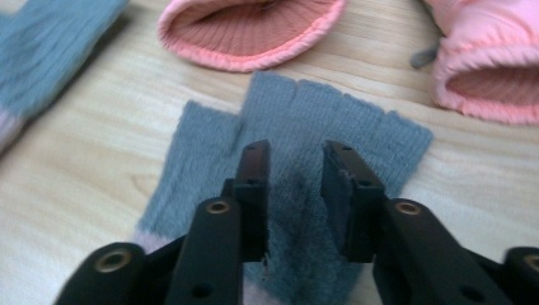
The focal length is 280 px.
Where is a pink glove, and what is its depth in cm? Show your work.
Pixel: (237, 34)
Edges: (160, 36), (322, 36)
Size in pixels = 322 - 160 = 162 px
Physical size ≈ 8.5 cm
Depth = focal length · physical size / size in pixels = 280 · 8.5 / 162 = 14.7 cm
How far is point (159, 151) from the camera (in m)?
0.146
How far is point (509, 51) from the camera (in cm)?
10.1
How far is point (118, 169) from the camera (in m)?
0.143
